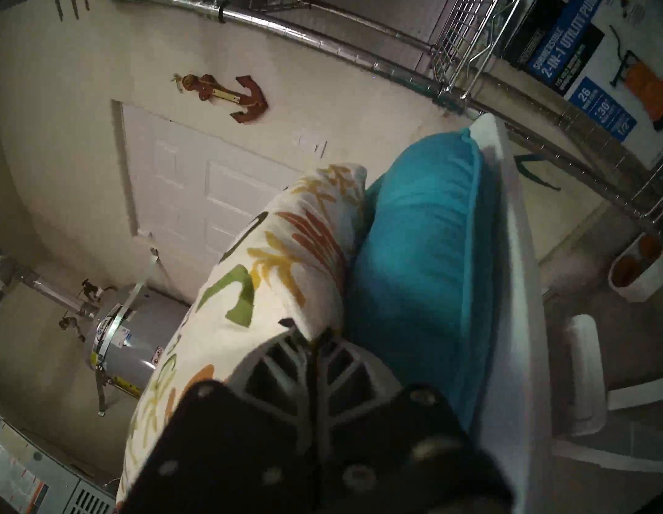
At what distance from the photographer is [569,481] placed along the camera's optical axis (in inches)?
29.03

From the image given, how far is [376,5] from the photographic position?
29.52 inches

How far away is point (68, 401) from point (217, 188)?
185.4cm

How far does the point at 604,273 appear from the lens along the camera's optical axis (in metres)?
0.971

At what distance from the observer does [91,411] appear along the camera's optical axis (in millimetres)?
1682

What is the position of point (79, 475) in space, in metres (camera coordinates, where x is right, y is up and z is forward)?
(-1.060, -0.941, 0.954)

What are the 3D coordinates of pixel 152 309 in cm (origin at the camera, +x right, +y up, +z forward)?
(-109.3, -32.7, 171.1)

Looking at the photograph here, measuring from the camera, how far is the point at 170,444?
0.191 feet

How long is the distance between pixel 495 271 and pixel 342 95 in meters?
0.841

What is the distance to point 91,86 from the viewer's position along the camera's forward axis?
1015 millimetres

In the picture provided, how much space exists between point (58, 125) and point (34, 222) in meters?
1.198

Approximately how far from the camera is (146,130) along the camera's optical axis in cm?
114.0

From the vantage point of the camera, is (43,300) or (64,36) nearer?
(64,36)

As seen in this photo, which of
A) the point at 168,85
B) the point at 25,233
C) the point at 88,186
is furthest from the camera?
the point at 25,233

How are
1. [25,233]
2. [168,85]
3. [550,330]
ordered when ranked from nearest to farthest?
1. [550,330]
2. [168,85]
3. [25,233]

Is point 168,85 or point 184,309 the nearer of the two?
point 168,85

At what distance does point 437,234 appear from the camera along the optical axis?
0.613ft

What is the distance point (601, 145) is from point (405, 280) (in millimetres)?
780

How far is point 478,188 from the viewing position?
8.22 inches

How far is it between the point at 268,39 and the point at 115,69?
2.155ft

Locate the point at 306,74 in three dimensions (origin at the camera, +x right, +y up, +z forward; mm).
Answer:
(-72, 552, 858)

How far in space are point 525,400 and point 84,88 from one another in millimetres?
1644

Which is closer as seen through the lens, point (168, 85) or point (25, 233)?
point (168, 85)
